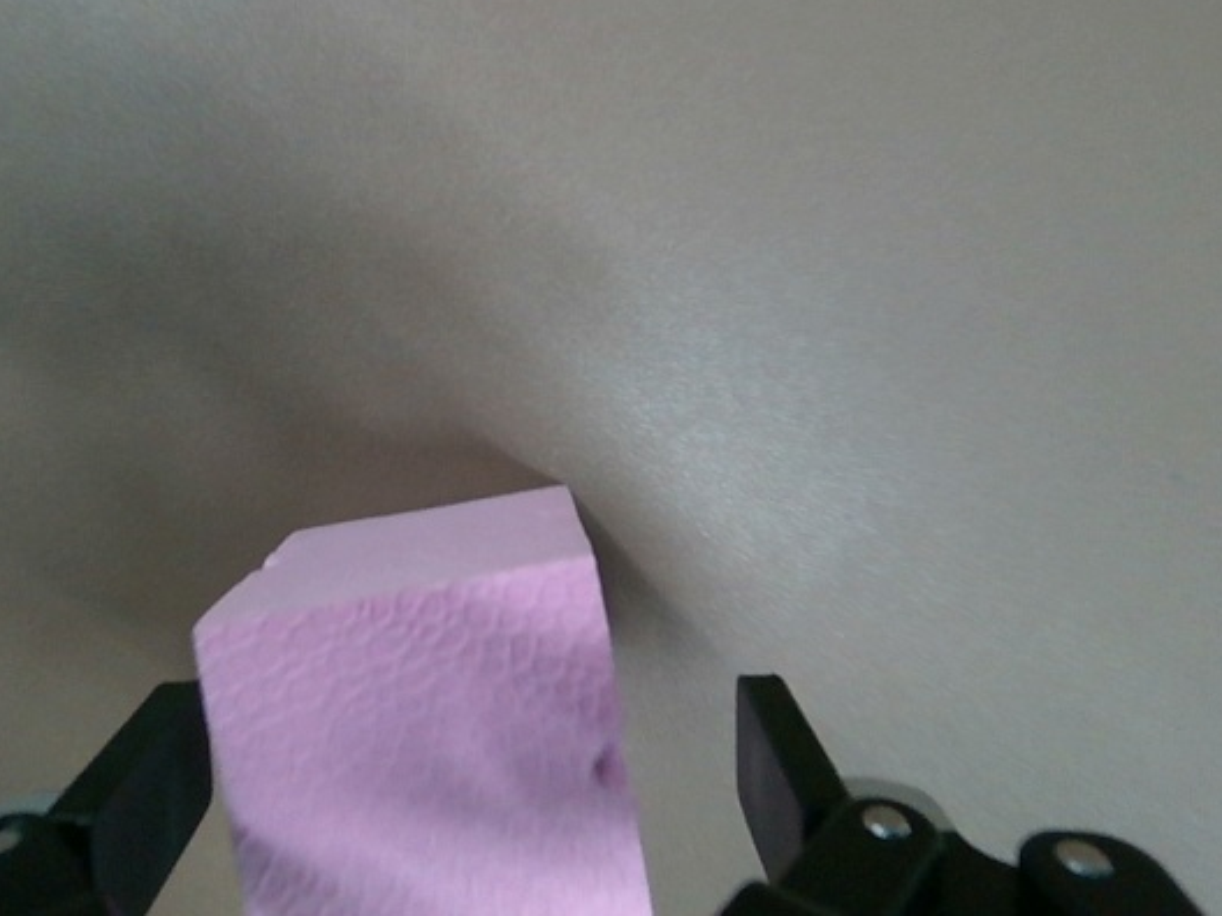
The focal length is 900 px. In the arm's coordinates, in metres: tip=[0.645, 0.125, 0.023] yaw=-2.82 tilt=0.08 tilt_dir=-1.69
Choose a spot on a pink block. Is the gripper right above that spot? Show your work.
Pink block: pixel (425, 729)
Spot straight below the gripper: (474, 689)
Gap right in the image ~ -0.006 m
Gap up in the image ~ 0.008 m, ignoring height (the point only appears below the landing spot because of the viewpoint)
Image right, in the arm's axes = (cos(yaw), sin(yaw)) = (cos(-2.82), sin(-2.82)) = (-0.949, -0.316)
Image up, in the arm's axes = (-sin(yaw), cos(yaw)) = (0.316, -0.949)
Move = gap right * image right + gap up * image up = -0.006 * (-0.949, -0.316) + 0.008 * (0.316, -0.949) = (0.008, -0.006) m
Target = tip + move = (0.645, 0.125) + (0.008, -0.006) = (0.653, 0.119) m
Length of the move = sqrt(0.008**2 + (-0.006)**2) = 0.010 m
Lined up (within 0.02 m)? 0.010 < 0.02, so yes
